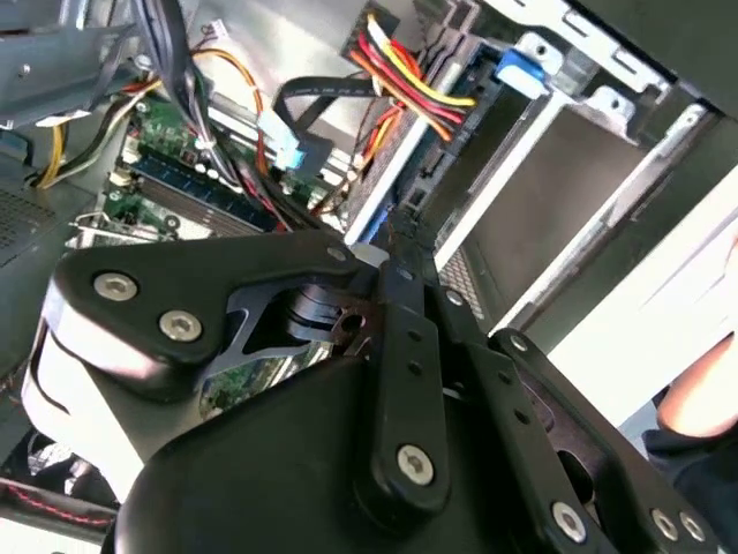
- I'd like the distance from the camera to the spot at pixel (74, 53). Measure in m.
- 0.21 m
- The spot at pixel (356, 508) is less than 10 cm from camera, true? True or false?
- true
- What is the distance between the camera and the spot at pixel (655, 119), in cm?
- 16 cm
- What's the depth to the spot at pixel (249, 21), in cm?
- 29 cm
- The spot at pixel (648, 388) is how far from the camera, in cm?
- 45 cm
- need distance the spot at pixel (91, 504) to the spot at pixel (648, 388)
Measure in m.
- 0.49 m
